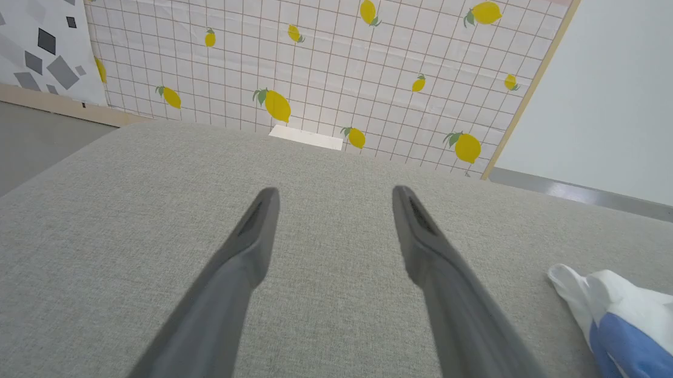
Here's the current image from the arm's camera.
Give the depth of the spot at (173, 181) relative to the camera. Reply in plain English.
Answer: In this image, the depth of the spot at (173, 181) is roughly 11.8 in.
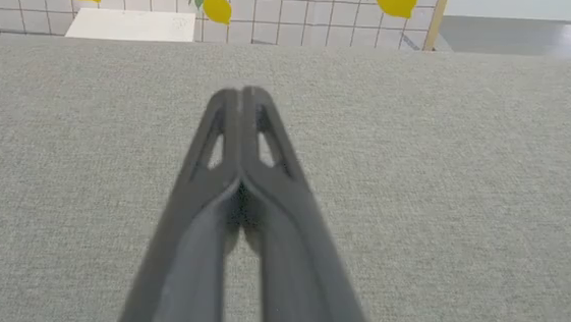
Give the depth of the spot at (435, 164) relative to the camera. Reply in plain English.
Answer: In this image, the depth of the spot at (435, 164) is roughly 13.1 in.
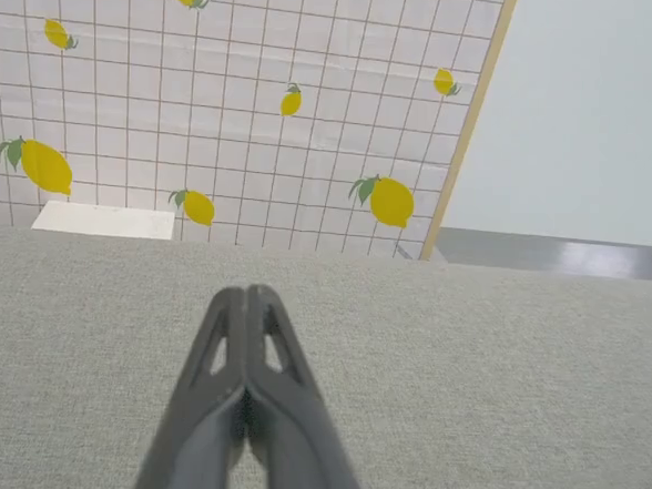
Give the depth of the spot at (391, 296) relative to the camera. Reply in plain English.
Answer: In this image, the depth of the spot at (391, 296) is roughly 16.2 in.
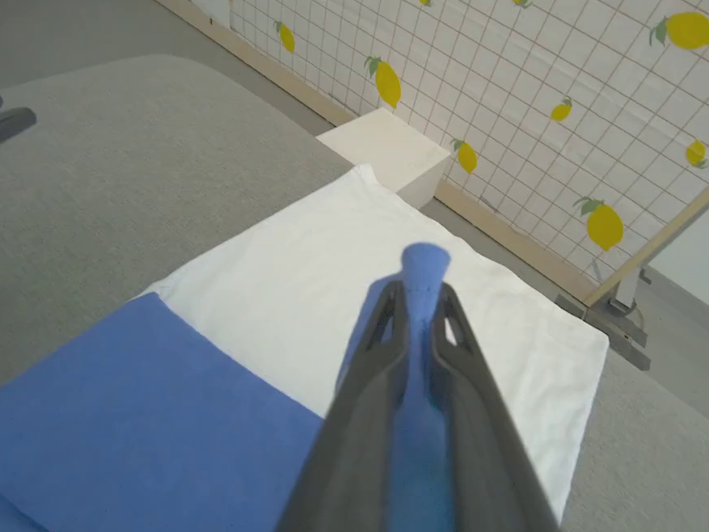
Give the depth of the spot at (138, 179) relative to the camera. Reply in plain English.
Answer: In this image, the depth of the spot at (138, 179) is roughly 16.1 in.
